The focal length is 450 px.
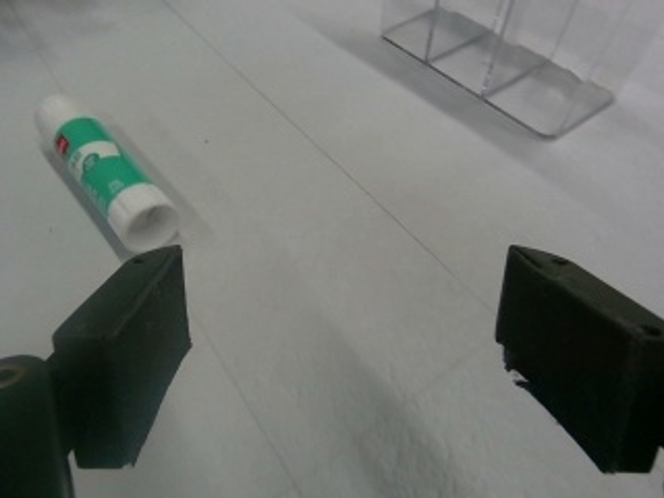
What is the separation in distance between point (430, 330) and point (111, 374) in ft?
0.414

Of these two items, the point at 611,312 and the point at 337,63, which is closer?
the point at 611,312

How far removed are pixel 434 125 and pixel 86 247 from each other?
0.581 ft

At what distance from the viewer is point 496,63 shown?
0.745 ft

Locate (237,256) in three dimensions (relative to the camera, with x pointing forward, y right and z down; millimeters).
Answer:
(186, -40, 3)

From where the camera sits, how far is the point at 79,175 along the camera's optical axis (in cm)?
18.4

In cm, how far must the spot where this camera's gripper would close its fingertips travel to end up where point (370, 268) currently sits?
7.3

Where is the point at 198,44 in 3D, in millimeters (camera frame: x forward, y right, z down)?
(281, -85, -130)

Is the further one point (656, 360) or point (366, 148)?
point (366, 148)

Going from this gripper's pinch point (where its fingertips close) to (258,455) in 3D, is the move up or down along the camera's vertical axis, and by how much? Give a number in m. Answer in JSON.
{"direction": "down", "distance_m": 0.059}

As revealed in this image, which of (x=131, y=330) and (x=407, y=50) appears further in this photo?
(x=407, y=50)

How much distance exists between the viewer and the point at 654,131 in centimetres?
23.5

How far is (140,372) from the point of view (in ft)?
0.238

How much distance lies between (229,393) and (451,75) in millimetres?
205

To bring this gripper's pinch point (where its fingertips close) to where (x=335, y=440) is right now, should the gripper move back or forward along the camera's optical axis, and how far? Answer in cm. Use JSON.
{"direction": "forward", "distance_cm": 3.3}

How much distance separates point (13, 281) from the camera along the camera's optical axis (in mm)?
176

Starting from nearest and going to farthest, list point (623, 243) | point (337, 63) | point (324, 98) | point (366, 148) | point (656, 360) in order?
point (656, 360)
point (623, 243)
point (366, 148)
point (324, 98)
point (337, 63)

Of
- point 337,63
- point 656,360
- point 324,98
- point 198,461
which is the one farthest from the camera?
point 337,63

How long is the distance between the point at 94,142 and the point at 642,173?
249mm

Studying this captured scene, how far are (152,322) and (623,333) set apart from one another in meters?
0.076

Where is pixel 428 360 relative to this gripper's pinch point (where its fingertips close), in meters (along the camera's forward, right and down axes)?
(0.050, 0.033, 0.033)

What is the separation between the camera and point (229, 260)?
18.5 cm

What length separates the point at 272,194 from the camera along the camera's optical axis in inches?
8.12

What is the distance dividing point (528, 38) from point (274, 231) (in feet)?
0.469

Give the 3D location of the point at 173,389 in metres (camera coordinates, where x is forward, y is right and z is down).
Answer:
(0.153, -0.055, 0.049)

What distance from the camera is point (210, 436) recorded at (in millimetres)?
145

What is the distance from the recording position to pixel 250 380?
15.6cm
